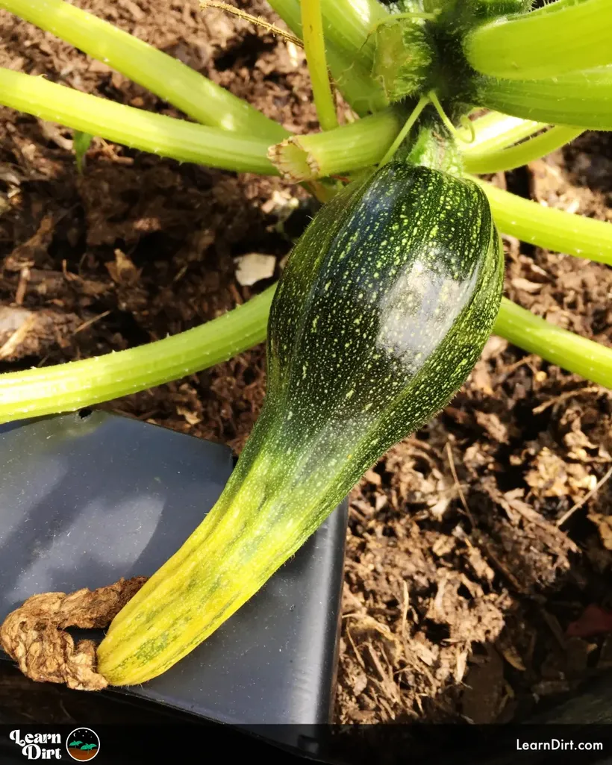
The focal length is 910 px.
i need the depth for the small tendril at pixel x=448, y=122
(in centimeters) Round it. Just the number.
26
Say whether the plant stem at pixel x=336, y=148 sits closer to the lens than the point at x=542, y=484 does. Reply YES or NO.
YES
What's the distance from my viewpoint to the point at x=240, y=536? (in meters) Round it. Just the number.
0.23
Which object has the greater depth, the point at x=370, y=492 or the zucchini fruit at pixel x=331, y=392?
point at x=370, y=492
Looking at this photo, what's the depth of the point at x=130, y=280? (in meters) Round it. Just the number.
0.33
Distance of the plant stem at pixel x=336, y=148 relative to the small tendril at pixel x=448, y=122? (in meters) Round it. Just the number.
0.03
